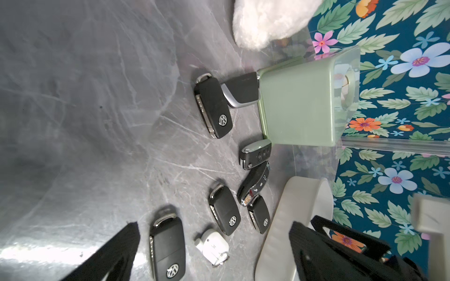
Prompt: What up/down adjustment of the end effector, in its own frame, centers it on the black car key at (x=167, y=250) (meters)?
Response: The TCP, moving up or down in the gripper's frame to center on the black car key at (x=167, y=250), needs to go 0.066 m down.

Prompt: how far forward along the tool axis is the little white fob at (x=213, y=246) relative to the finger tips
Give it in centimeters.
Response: 5.6 cm more.

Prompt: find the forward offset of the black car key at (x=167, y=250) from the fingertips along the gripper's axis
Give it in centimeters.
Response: The black car key at (x=167, y=250) is 2.8 cm ahead.

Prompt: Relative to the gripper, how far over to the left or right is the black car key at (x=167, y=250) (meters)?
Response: 0.047 m left, roughly.

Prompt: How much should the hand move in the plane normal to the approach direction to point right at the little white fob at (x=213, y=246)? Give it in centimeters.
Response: The sideways and vertical offset from the gripper's axis to the little white fob at (x=213, y=246) is 0.5 cm left and 10.8 cm down.

